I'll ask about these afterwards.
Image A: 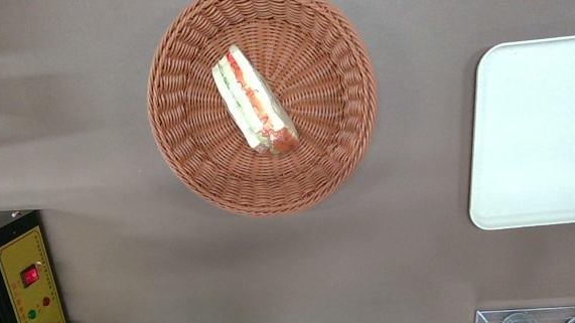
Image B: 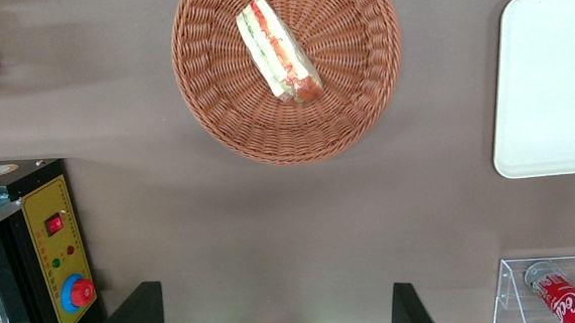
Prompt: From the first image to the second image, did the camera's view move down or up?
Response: Down.

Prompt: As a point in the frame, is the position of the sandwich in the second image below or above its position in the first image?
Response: Above.

